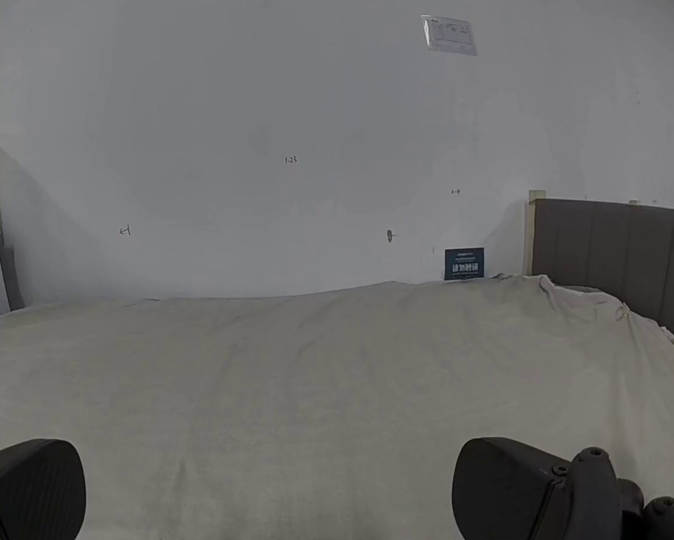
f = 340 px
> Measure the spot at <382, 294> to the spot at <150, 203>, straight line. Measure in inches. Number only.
34.5
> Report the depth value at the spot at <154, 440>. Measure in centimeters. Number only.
37.4
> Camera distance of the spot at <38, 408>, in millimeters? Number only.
380
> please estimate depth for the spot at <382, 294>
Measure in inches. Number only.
42.3
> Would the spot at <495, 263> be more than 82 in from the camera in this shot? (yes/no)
No
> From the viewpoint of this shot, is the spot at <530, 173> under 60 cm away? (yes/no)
No
